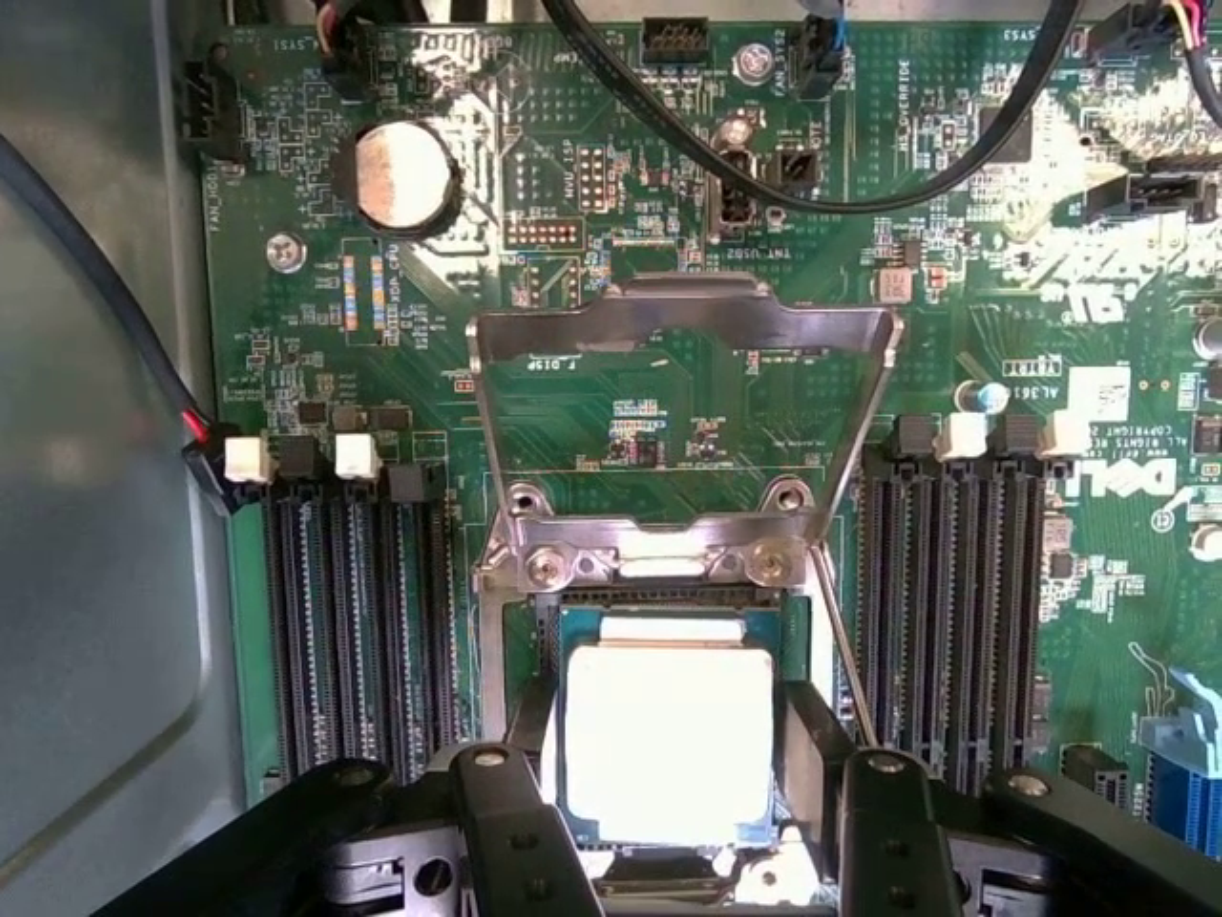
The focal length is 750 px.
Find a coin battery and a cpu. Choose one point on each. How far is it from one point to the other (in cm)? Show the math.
Coin battery: at (398, 180), depth ≈ 14.5 cm
Cpu: at (669, 742), depth ≈ 13.7 cm
Difference across the image ≈ 11.8 cm
Depth difference = 14.5 - 13.7 = 0.8 cm
Straight-line distance = √(difference across the image² + depth difference²) = √(11.8² + 0.8²) = 11.8 cm
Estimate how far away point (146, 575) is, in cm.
13.4
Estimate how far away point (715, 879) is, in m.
0.162
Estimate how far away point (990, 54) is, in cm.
14.9
